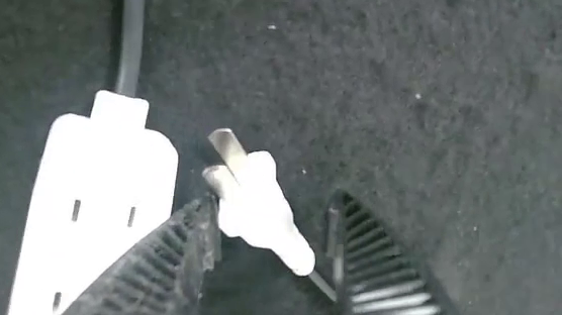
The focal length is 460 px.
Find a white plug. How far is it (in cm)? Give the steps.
Location: (255, 213)
Edges: (218, 221), (282, 194)
Apparent size = √((282 - 218)² + (221 - 194)²) = 69 px
Actual size ≈ 2.0 cm
Depth = focal length · actual size / apparent size = 460 · 2.0 / 69 = 13.3 cm
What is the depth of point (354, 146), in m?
0.137
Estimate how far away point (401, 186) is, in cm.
14.8
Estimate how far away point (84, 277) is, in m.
0.116
